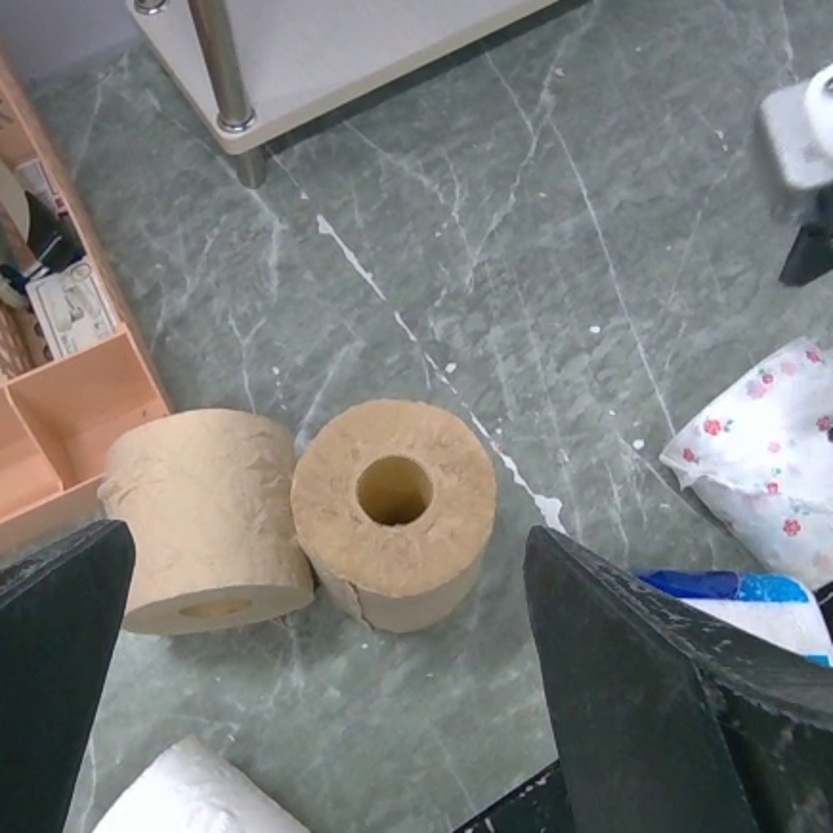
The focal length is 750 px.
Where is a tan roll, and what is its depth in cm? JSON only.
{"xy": [392, 501], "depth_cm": 44.1}
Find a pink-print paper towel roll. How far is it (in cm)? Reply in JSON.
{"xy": [812, 503], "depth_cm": 40.3}
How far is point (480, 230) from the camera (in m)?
0.60
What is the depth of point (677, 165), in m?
0.61
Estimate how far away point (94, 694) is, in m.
0.13
